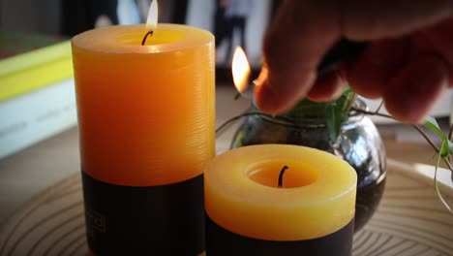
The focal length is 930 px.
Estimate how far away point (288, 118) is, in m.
0.57
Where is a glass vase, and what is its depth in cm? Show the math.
Location: (318, 136)
Edge pixels: (249, 112), (384, 175)
Size in pixels = sqrt((384 - 249)^2 + (175 - 112)^2) = 149 px
True size ≈ 9.2 cm
Depth = focal length * true size / size in pixels = 930 * 9.2 / 149 = 57.4 cm
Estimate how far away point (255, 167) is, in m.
0.52
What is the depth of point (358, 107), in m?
0.59
